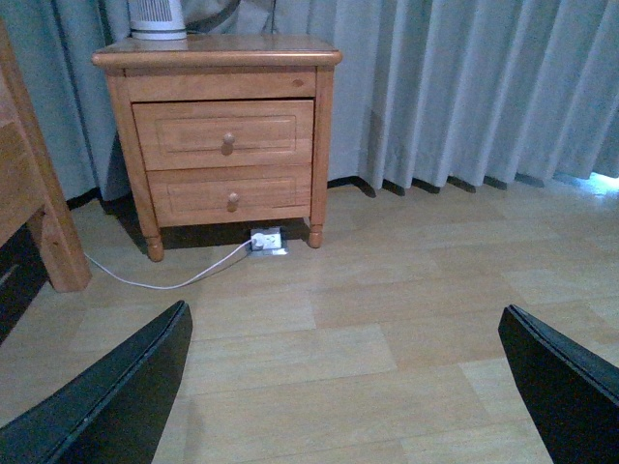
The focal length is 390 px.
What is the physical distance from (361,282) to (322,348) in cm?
23.0

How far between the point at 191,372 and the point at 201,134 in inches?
18.58

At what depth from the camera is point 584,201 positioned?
135.1cm

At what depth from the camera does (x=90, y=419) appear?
62 millimetres

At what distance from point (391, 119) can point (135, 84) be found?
0.769 m

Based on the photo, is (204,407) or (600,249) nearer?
(204,407)

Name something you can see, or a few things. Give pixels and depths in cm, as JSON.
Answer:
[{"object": "wooden nightstand", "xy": [222, 134], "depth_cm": 81.5}]

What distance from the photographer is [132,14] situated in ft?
2.781

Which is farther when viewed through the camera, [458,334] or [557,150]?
[557,150]

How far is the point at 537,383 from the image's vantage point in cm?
8.6

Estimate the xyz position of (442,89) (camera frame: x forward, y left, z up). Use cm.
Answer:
(118.0, -41.0, 45.6)

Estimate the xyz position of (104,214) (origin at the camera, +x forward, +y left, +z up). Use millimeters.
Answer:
(1192, 634, 73)

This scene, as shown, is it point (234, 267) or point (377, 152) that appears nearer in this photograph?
point (234, 267)

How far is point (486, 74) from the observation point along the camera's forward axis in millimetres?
1188

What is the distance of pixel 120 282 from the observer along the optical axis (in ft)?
2.974

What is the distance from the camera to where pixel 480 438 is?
0.600 metres

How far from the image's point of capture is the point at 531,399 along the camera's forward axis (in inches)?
3.50

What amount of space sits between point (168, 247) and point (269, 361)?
47.9 centimetres
